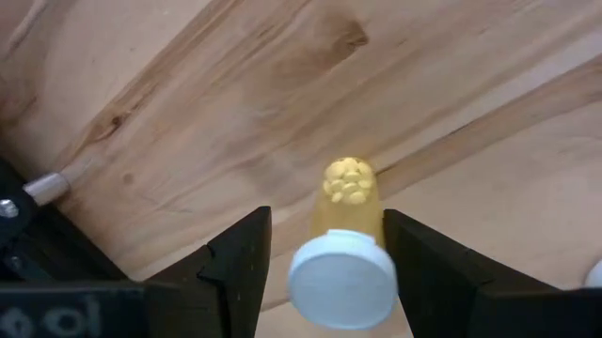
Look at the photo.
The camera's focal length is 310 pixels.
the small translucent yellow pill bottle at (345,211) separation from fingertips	1.9 centimeters.
